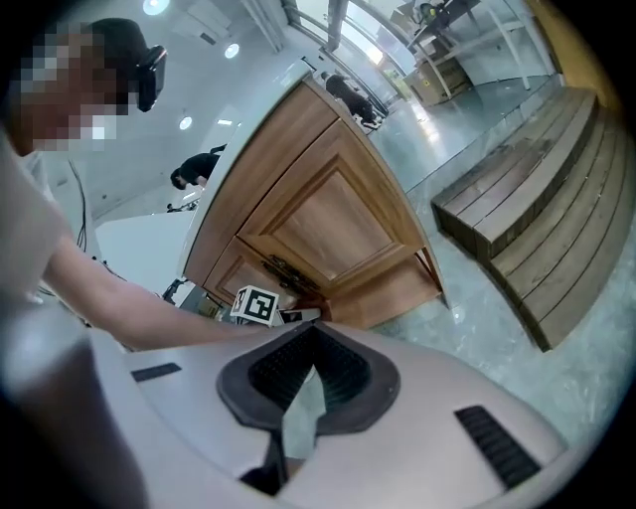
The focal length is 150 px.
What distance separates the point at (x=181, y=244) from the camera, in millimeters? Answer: 3112
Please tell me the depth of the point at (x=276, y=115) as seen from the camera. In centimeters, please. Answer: 15.7
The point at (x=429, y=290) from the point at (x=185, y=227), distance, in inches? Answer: 207.5
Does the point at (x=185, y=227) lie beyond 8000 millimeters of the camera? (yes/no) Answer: no
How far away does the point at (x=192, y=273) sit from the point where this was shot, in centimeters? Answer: 35.8
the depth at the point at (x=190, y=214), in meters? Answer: 3.881
